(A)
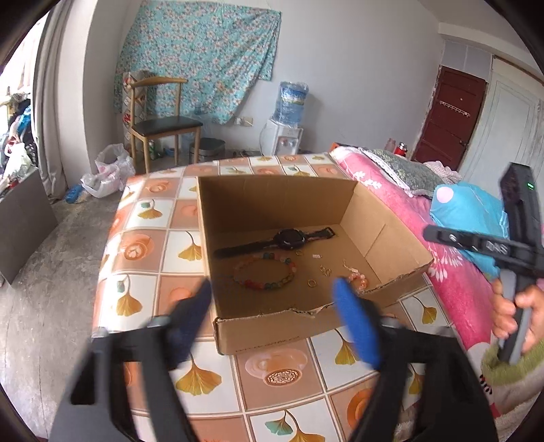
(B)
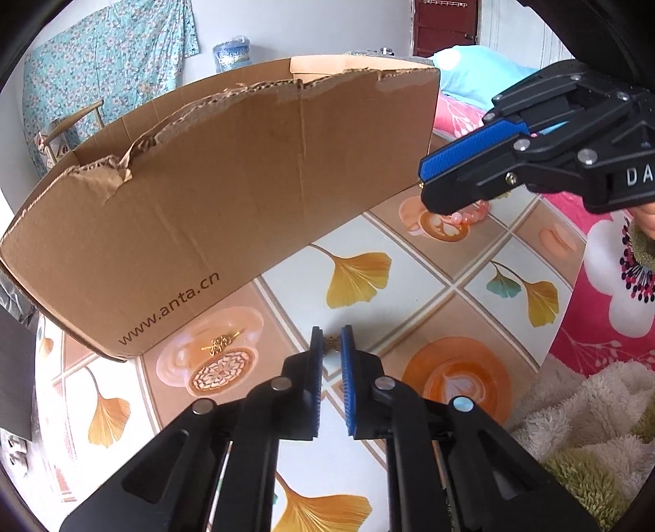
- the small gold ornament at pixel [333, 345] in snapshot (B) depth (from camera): 12.7 cm
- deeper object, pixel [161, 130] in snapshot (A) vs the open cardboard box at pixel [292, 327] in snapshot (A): pixel [161, 130] in snapshot (A)
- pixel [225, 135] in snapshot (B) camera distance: 8.4 cm
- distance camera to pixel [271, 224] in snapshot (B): 13.6 cm
